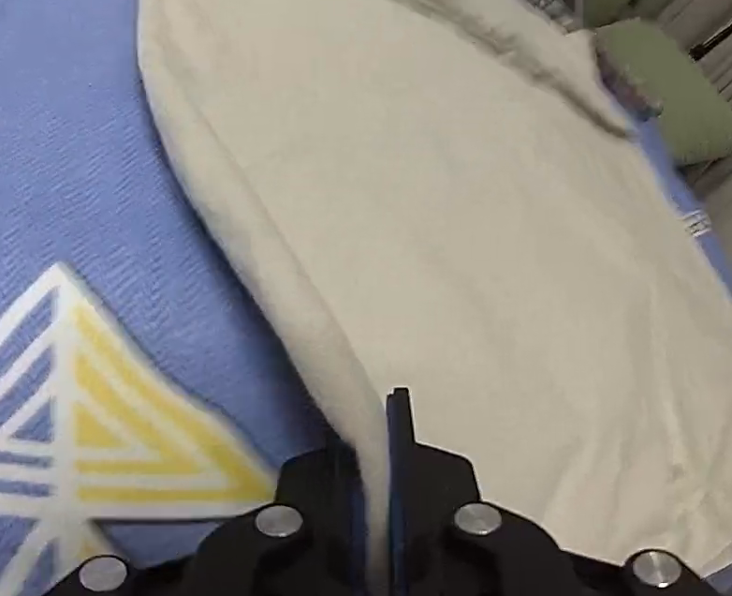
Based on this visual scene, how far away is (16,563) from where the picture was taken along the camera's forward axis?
0.079 metres

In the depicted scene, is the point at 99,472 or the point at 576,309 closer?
the point at 99,472

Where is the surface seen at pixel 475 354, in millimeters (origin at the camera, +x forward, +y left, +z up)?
(150, -29, -15)

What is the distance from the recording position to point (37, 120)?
0.135 metres

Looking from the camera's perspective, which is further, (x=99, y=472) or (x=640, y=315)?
(x=640, y=315)

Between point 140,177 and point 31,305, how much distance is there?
1.87 inches

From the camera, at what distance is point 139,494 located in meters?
0.098

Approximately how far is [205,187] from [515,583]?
112 mm

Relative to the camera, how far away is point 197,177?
5.43 inches

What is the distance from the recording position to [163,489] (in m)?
0.100

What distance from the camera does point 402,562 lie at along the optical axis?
2.86 inches

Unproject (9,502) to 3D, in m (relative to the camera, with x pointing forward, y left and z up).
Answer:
(0.084, 0.063, -0.037)

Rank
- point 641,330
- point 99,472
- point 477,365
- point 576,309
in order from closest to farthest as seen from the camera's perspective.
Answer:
point 99,472 → point 477,365 → point 576,309 → point 641,330

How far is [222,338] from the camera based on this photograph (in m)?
0.124

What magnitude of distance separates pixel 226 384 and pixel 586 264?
0.541 ft

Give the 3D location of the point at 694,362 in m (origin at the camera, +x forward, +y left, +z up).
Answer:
(0.243, -0.156, -0.033)

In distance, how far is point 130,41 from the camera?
16.6 centimetres

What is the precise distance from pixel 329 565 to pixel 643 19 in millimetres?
1990

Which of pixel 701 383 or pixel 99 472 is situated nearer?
pixel 99 472

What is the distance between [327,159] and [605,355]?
4.57 inches

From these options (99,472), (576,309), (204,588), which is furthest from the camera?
(576,309)

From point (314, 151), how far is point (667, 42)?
5.353ft

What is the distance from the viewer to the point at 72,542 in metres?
0.086
